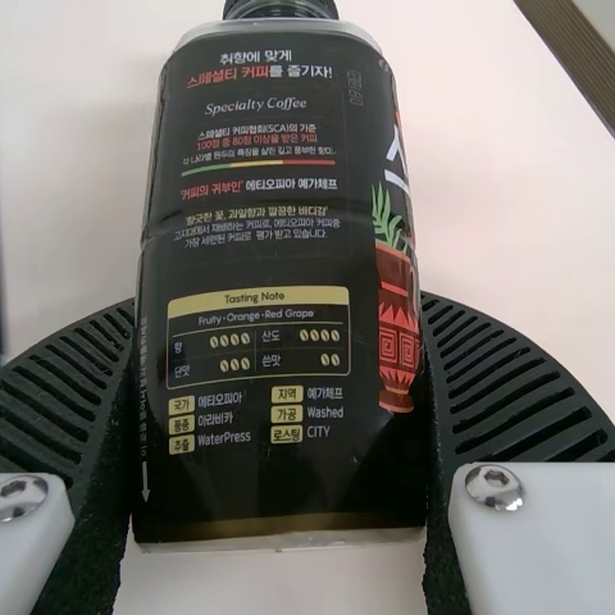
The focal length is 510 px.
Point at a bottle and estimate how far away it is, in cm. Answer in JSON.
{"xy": [281, 434], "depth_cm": 8.2}
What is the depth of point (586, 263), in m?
0.225
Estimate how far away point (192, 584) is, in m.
0.136
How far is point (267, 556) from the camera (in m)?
0.144
